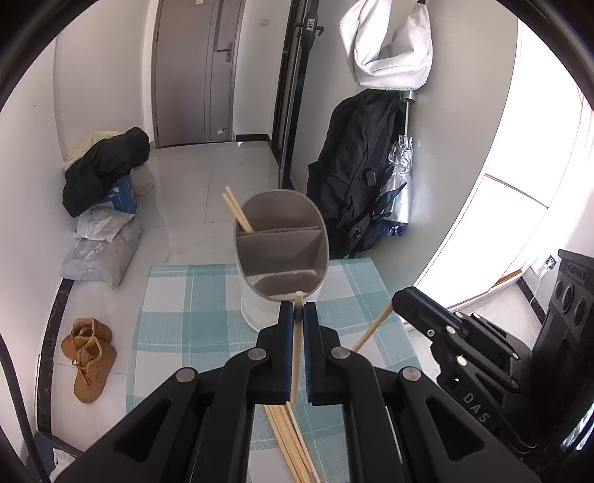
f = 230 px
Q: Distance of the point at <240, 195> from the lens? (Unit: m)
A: It's 1.380 metres away.
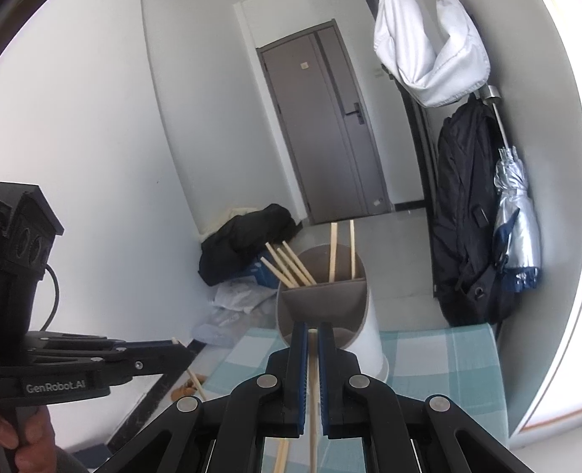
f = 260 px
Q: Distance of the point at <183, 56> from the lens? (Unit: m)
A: It's 1.369 metres away.
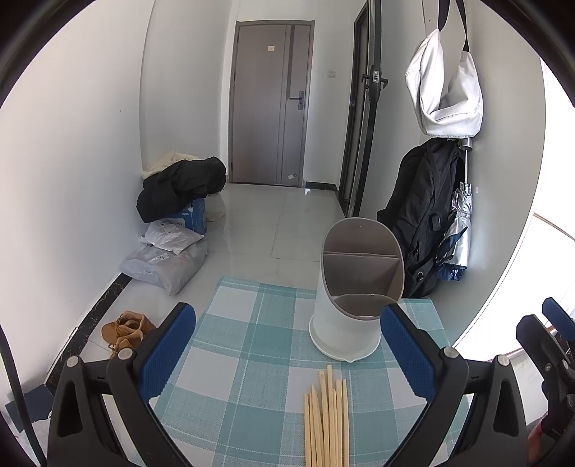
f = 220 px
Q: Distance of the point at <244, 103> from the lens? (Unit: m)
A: It's 2.019 metres away.
